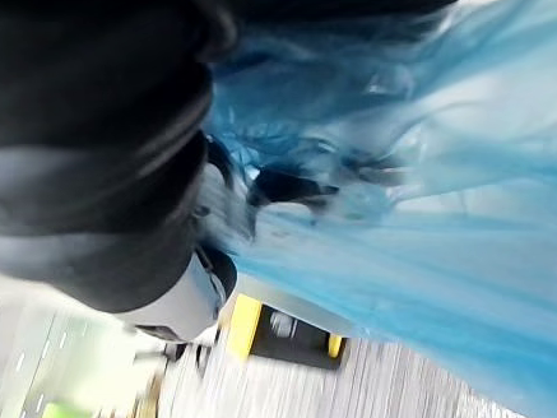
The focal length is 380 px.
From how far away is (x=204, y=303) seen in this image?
11.7 centimetres

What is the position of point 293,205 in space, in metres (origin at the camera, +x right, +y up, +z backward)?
(0.004, 0.001, -0.113)

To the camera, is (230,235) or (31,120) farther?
(230,235)

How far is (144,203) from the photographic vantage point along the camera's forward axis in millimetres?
72

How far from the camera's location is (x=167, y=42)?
4.8cm

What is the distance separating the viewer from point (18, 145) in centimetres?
5.7

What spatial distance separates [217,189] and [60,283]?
4.8 cm

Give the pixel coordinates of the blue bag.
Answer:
[463, 218]

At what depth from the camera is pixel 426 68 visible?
0.335ft

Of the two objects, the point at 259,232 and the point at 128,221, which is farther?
the point at 259,232

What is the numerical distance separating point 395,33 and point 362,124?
30 mm

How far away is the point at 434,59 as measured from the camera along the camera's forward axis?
0.132m

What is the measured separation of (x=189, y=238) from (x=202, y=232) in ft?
0.087

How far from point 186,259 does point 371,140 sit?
0.190 feet

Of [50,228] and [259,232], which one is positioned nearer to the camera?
[50,228]

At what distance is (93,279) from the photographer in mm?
82

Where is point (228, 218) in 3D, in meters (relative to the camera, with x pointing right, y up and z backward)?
(-0.015, -0.003, -0.117)

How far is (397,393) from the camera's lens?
1.129 metres
